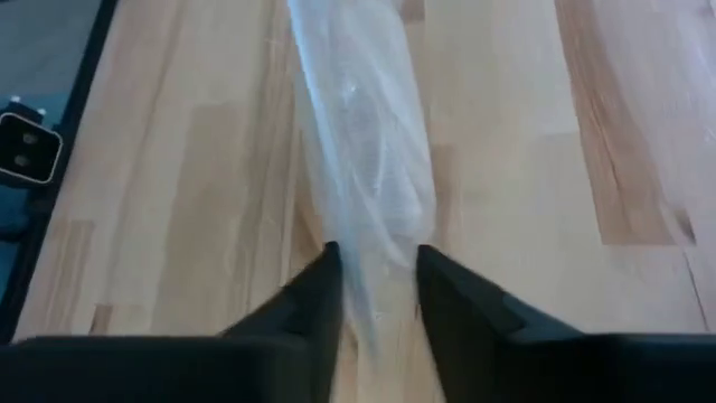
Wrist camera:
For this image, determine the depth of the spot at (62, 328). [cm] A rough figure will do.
About 25 cm from the camera.

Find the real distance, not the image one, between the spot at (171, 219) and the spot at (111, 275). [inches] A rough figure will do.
Looks like 2 in.

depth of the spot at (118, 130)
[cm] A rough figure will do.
That's 30 cm.

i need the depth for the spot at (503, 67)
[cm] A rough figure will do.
25 cm, roughly.

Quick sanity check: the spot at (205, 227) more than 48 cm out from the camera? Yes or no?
no

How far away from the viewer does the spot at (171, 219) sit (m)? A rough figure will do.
Approximately 0.26 m.

